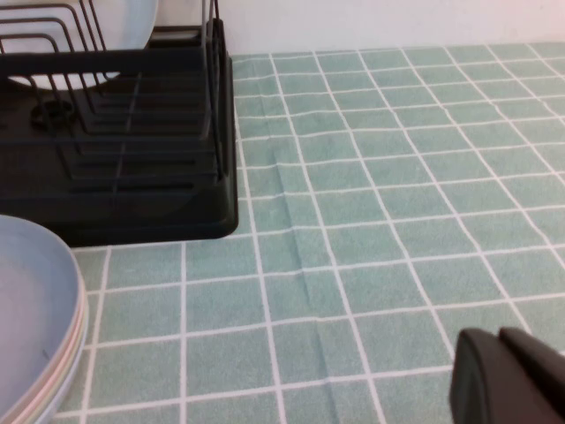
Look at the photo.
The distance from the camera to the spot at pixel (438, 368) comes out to 0.313 metres.
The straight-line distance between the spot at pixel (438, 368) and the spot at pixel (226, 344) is 0.125 metres.
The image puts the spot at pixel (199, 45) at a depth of 0.565 metres.
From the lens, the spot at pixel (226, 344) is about 0.322 metres away.
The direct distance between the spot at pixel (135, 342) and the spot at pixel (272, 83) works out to 0.324 metres.
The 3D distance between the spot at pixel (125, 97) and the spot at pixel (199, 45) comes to 0.106 metres.
